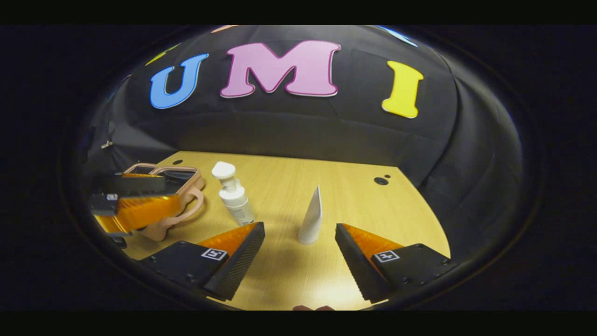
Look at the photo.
### Which object has the greater depth, the spot at (x=280, y=243) or the spot at (x=413, y=157)?
the spot at (x=413, y=157)

### Which object has the greater depth, the spot at (x=280, y=158) or the spot at (x=279, y=195)?
the spot at (x=280, y=158)

### Which object has the greater depth, the spot at (x=341, y=114) or the spot at (x=275, y=162)?
the spot at (x=275, y=162)

